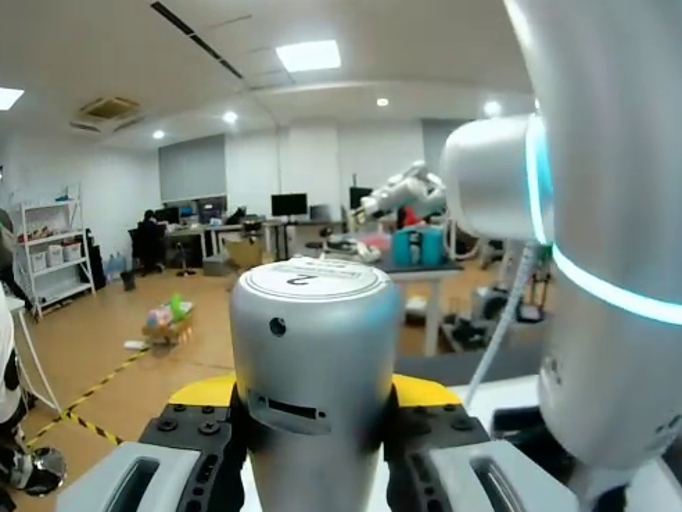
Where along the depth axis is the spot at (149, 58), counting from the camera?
roughly 1.86 m
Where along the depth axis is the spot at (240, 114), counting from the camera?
roughly 3.95 m
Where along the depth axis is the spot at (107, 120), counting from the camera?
roughly 2.85 m
